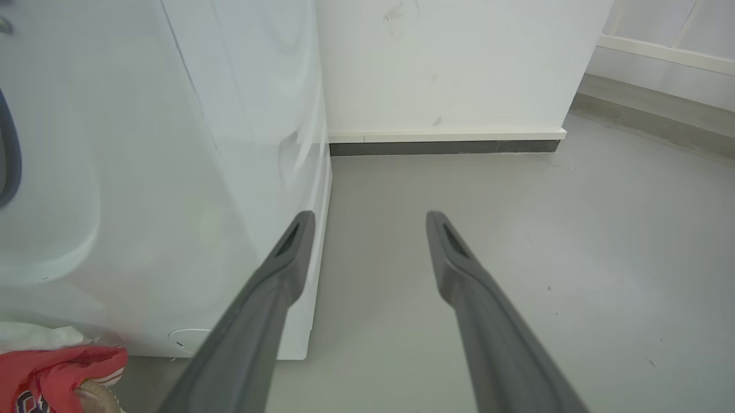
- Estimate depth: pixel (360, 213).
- 68.7 centimetres.
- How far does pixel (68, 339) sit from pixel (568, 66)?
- 106.4 centimetres.
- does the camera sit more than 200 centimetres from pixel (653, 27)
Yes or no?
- No.
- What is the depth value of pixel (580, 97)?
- 107.0 centimetres.
